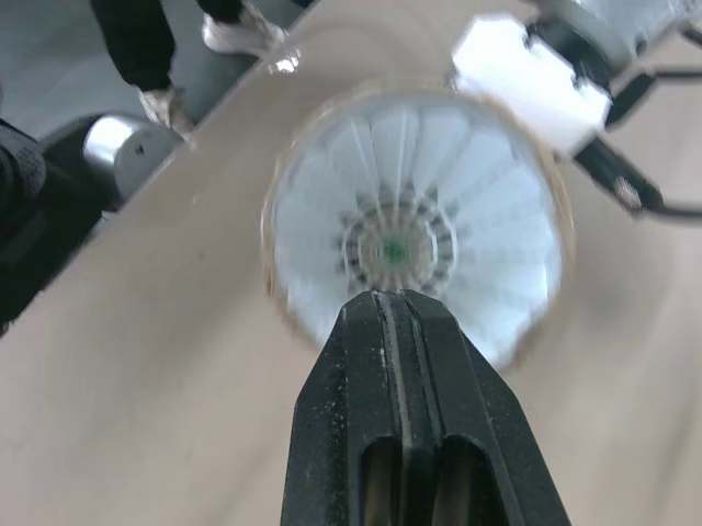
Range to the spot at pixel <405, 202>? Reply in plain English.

Maybe 141 mm.

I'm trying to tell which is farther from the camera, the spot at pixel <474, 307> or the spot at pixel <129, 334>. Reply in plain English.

The spot at pixel <129, 334>.

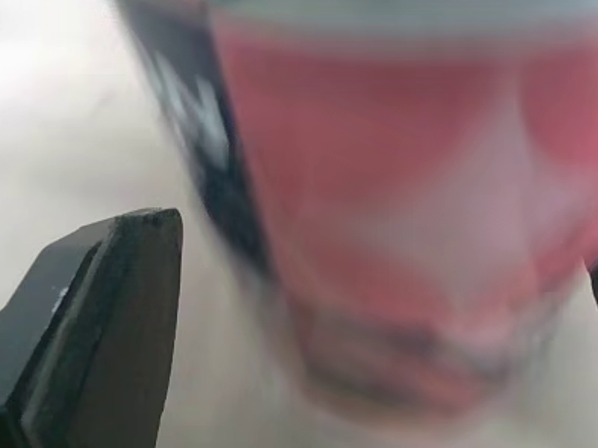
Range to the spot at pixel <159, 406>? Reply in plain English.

Maybe 82 mm.

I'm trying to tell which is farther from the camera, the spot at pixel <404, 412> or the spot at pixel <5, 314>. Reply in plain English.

The spot at pixel <404, 412>.

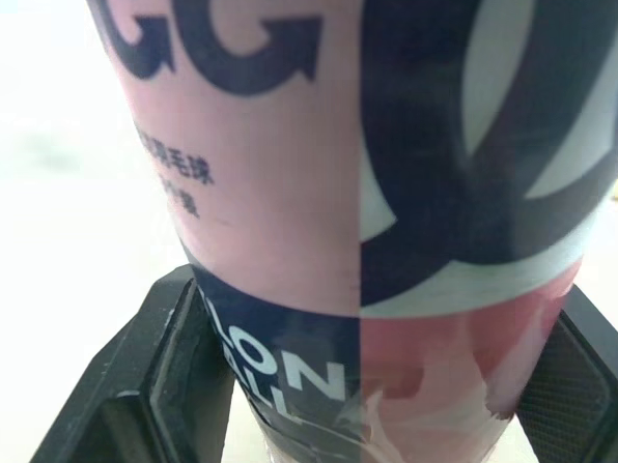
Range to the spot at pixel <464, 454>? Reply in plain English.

Maybe 69 mm.

